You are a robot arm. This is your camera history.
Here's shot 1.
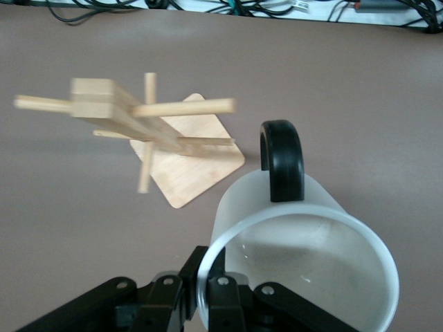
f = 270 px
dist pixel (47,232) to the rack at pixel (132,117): 44.3 centimeters
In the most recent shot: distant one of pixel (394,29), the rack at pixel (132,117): pixel (394,29)
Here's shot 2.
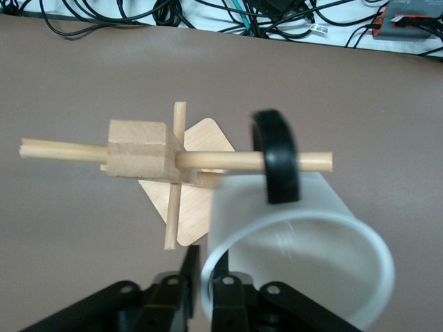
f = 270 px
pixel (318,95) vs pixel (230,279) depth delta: 35.2 centimeters
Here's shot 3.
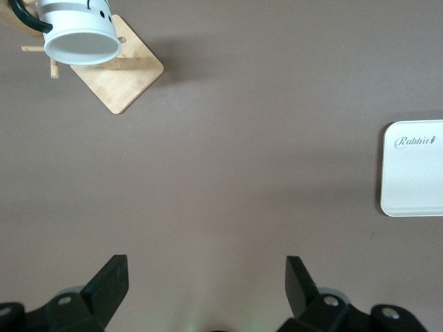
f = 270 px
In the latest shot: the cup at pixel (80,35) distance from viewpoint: 32.8 centimeters
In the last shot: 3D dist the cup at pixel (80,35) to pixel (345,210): 61.8 centimeters
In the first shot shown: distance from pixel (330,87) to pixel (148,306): 50.4 centimeters
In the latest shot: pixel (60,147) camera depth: 65.0 centimeters
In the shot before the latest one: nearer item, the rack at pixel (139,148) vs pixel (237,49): the rack at pixel (139,148)
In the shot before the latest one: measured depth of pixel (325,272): 19.3 centimeters
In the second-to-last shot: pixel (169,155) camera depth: 13.0 centimeters
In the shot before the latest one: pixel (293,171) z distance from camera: 11.6 centimeters
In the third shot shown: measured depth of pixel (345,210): 63.5 centimeters
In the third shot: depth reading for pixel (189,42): 59.5 centimeters
